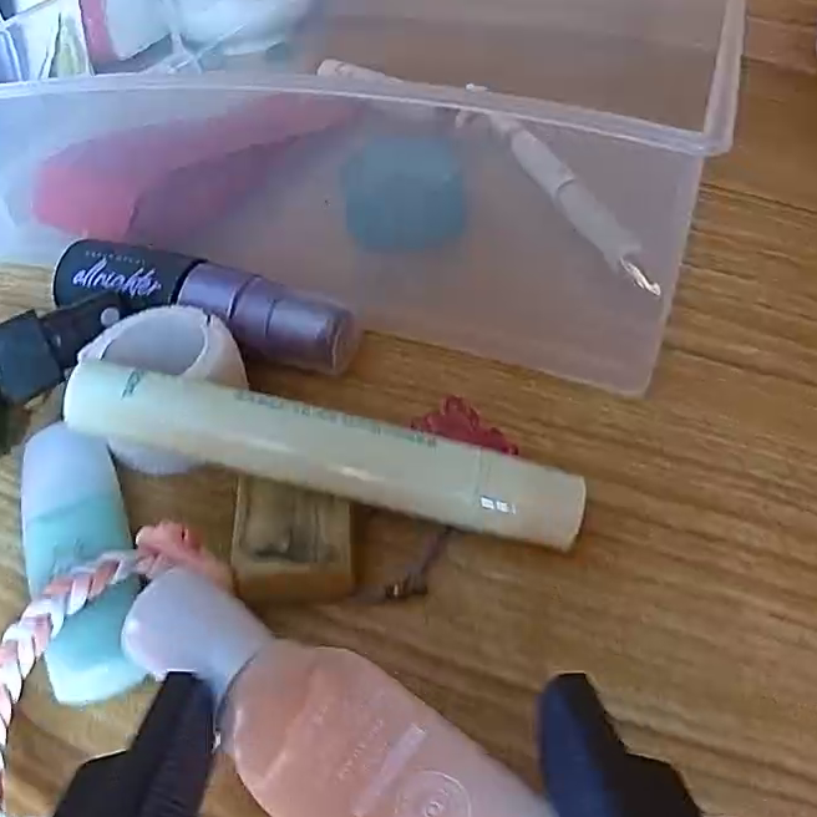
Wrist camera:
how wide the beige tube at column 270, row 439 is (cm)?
That'd be about 1.6 cm.
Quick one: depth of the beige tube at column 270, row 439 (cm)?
It's 14.8 cm away.
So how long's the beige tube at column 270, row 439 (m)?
0.108 m.
